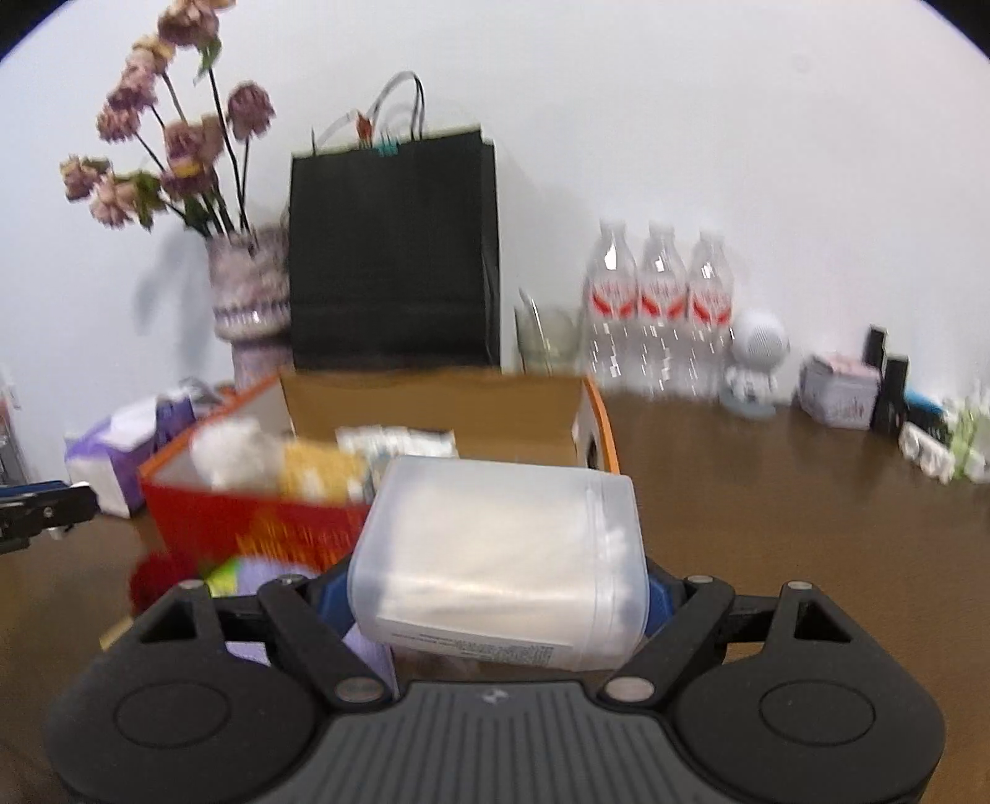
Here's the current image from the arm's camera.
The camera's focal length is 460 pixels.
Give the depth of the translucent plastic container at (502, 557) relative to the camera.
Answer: 111 mm
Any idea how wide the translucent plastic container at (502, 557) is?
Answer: 74 mm
